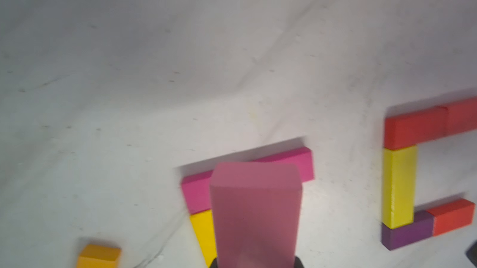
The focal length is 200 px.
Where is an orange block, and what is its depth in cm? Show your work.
Pixel: (453, 215)
Endpoints: (448, 203), (456, 228)
Apparent size = √((456 − 448)² + (228 − 203)²) = 26 px
Real size ≈ 3.0 cm
Depth = focal length × real size / apparent size = 200 × 3.0 / 26 = 23.1 cm
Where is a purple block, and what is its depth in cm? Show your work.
Pixel: (402, 236)
Endpoints: (381, 238), (433, 221)
Apparent size = √((433 − 381)² + (238 − 221)²) = 55 px
Real size ≈ 6.2 cm
Depth = focal length × real size / apparent size = 200 × 6.2 / 55 = 22.5 cm
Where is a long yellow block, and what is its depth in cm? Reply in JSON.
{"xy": [201, 219], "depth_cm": 18.1}
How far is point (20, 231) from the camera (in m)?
0.167
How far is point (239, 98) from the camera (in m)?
0.171
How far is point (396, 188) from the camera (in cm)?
21.3
